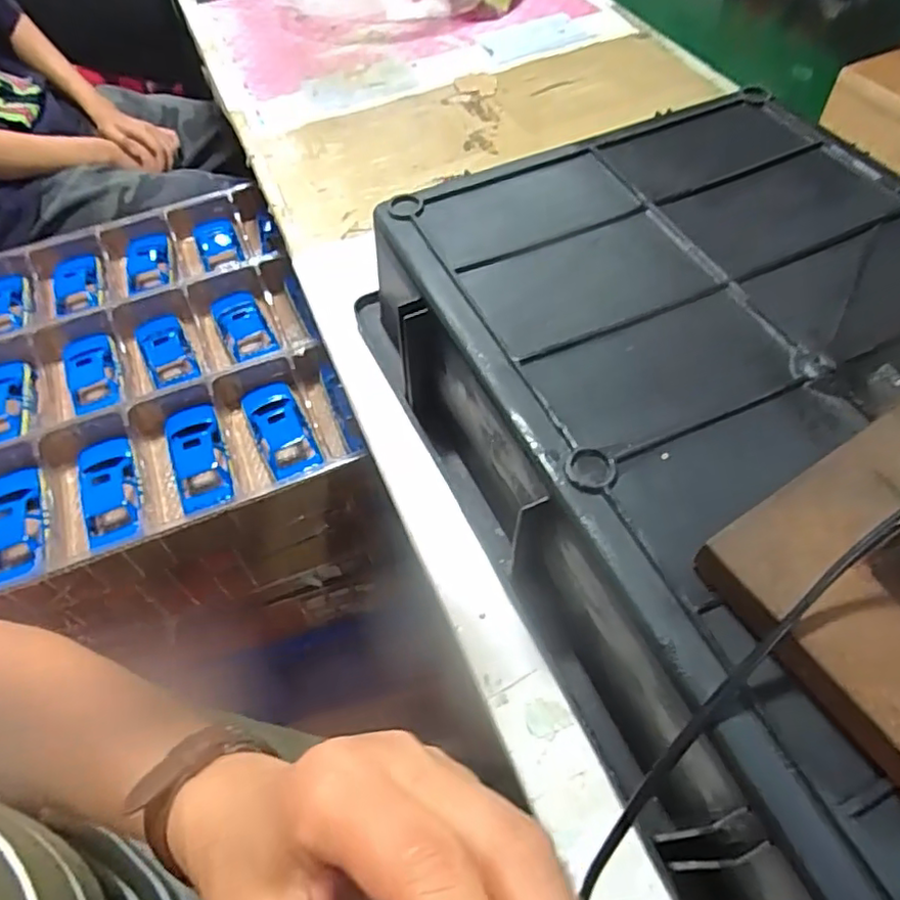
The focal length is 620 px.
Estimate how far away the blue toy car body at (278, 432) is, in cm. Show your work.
Edges: (259, 387), (300, 477)
Physical size ≈ 9.2 cm
Size in the image = sqrt((300 - 259)^2 + (477 - 387)^2) = 99 px
Distance from the camera = focal length * physical size / size in the image = 620 * 9.2 / 99 = 57.6 cm
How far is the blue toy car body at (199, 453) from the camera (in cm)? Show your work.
Edges: (186, 408), (211, 509)
Physical size ≈ 9.5 cm
Size in the image = sqrt((211 - 186)^2 + (509 - 408)^2) = 104 px
Distance from the camera = focal length * physical size / size in the image = 620 * 9.5 / 104 = 56.6 cm
